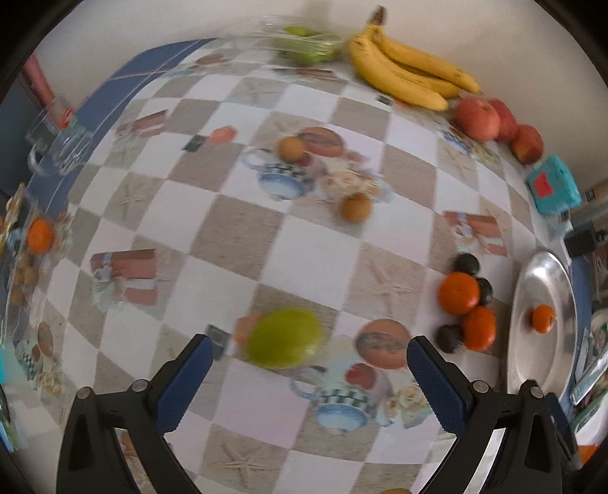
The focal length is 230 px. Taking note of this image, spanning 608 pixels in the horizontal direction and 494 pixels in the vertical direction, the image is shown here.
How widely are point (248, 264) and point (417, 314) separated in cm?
14.8

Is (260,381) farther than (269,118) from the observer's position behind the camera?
No

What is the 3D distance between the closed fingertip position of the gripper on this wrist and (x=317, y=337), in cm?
1.9

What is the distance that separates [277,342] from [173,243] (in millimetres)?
127

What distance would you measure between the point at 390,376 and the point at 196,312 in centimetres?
16.5

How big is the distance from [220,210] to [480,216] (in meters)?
0.28

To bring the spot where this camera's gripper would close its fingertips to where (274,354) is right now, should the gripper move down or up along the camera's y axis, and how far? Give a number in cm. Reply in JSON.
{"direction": "down", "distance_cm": 2.0}

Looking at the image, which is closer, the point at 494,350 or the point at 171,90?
the point at 494,350

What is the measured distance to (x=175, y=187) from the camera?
193 millimetres

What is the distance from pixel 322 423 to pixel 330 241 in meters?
0.15

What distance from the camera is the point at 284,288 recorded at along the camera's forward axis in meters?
0.18

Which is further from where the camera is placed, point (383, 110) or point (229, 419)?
point (383, 110)

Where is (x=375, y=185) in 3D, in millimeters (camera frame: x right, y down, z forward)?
(65, -79, 209)

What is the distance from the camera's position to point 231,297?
0.17m

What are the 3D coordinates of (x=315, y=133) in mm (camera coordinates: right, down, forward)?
(8, -142, 219)

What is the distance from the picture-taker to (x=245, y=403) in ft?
0.51

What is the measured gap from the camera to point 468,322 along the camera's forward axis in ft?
0.53

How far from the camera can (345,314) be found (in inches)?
7.03

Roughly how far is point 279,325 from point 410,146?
9.37 inches

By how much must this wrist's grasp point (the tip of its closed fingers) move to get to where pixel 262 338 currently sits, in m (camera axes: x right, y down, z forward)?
(-0.028, 0.010, 0.010)

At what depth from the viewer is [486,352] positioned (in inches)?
7.05

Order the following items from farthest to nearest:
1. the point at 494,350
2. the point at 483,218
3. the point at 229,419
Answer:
the point at 483,218 → the point at 494,350 → the point at 229,419

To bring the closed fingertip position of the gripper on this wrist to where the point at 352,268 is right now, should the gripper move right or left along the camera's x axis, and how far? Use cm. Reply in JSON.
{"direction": "right", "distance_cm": 3.6}

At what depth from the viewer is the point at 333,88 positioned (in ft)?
0.79

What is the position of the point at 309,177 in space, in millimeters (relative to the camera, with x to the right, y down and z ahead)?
(1, -83, 206)

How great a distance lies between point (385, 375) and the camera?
169mm

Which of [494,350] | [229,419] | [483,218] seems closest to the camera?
[229,419]
